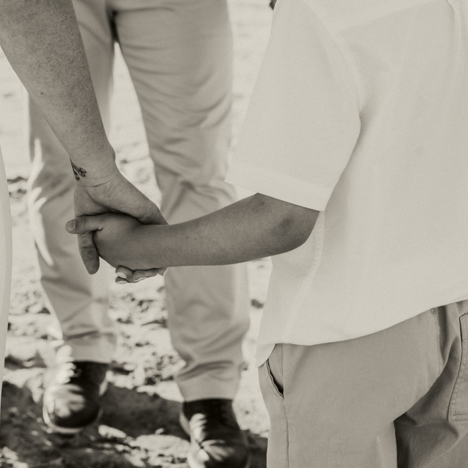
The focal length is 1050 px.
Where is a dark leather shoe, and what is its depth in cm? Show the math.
Location: (75, 397)
Edges: (54, 431), (95, 362)
Apparent size = √((95 − 54)² + (431 − 362)²) = 80 px
Actual size ≈ 15.0 cm
Depth = focal length × actual size / apparent size = 1050 × 15.0 / 80 = 196.9 cm
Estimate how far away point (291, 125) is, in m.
1.149
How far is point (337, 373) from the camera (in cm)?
125.7
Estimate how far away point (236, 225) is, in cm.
123.6
